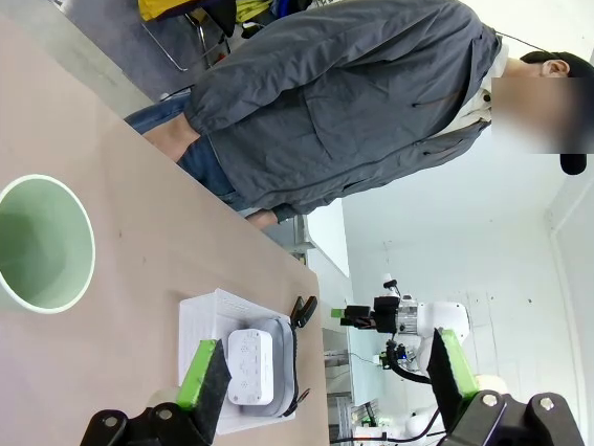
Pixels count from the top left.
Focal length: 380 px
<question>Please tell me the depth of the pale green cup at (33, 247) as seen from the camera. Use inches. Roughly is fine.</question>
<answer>10 inches</answer>
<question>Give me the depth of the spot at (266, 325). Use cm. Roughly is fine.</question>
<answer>71 centimeters</answer>
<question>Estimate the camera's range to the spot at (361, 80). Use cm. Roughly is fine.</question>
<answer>63 centimeters</answer>
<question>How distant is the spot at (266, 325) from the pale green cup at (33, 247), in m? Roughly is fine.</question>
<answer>0.51 meters</answer>
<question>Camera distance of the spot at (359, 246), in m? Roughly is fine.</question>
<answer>3.83 meters</answer>
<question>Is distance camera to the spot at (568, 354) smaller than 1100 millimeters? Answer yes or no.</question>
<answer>No</answer>
